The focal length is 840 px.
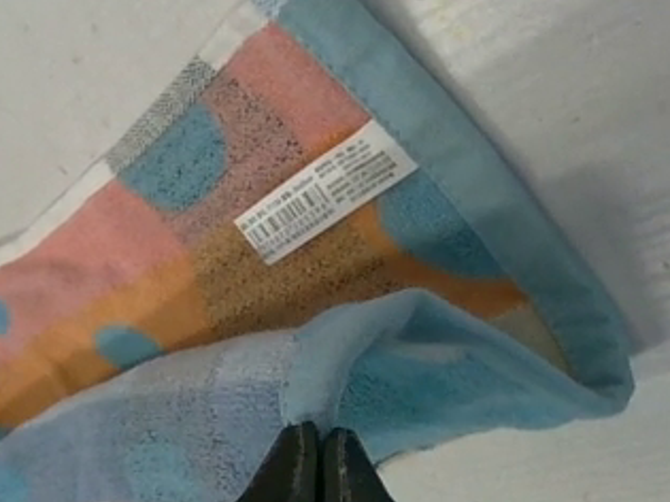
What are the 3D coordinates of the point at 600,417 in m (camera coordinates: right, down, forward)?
(0.066, 0.041, 0.203)

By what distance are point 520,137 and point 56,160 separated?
0.507ft

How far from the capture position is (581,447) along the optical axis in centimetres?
21.1

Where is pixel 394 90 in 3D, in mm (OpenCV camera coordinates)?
(13, -36, 195)

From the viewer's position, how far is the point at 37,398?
34.0 centimetres

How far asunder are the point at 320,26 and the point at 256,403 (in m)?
0.089

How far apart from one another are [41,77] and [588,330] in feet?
0.574

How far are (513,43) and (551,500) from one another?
0.121m

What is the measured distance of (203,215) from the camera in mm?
247

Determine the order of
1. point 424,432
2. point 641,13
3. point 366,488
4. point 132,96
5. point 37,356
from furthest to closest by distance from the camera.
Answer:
1. point 37,356
2. point 132,96
3. point 424,432
4. point 641,13
5. point 366,488

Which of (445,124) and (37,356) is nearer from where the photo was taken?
(445,124)

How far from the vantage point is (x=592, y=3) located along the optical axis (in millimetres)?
167

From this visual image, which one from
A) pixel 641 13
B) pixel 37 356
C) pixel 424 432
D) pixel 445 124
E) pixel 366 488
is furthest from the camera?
pixel 37 356

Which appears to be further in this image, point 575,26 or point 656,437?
point 656,437

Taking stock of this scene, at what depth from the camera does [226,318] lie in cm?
25.8

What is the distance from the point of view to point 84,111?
0.254 metres

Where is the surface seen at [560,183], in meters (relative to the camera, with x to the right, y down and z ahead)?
(0.049, -0.014, 0.185)

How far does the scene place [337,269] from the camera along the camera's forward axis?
0.227 metres

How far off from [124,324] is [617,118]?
0.591ft

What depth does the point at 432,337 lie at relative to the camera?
19.2cm

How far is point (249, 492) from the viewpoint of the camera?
106 mm

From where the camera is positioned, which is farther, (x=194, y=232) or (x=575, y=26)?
(x=194, y=232)

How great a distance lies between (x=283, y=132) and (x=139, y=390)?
0.300 ft
